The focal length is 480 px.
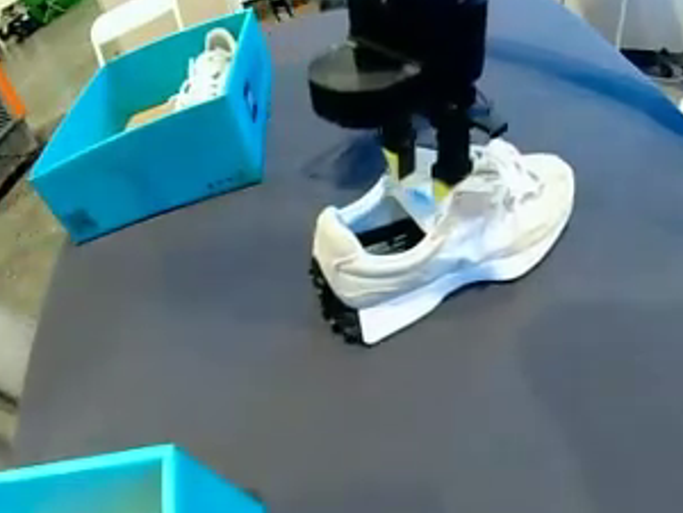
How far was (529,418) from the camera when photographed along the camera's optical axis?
1.154 feet

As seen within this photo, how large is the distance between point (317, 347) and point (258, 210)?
22.4 centimetres

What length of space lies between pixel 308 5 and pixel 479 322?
5.770 feet

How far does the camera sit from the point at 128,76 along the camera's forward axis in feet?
2.714

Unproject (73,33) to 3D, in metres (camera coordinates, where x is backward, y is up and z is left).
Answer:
(-2.988, 1.814, 2.052)

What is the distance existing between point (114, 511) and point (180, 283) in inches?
10.82

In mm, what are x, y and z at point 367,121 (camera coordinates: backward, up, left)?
(-278, 80, -13)

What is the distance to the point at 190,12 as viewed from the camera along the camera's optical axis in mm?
2331

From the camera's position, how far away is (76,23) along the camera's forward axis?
115.94 inches

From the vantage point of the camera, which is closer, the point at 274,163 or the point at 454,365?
the point at 454,365

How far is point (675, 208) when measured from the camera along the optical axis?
473 millimetres

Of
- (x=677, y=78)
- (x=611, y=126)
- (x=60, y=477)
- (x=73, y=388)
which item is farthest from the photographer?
(x=677, y=78)

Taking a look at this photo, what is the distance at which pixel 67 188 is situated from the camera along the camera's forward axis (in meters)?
0.577

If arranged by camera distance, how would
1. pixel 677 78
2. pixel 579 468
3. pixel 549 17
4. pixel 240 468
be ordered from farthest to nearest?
1. pixel 677 78
2. pixel 549 17
3. pixel 240 468
4. pixel 579 468

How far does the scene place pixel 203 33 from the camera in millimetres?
798

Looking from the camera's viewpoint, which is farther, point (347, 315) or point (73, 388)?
point (73, 388)

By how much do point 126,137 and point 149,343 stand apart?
0.252 metres

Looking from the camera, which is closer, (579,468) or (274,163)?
(579,468)

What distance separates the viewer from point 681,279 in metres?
0.408

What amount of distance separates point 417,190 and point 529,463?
0.245m

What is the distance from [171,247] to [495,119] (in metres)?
0.433

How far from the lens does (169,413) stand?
0.429 meters

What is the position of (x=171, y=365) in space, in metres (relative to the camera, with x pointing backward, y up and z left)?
(-0.467, -0.104, 0.177)
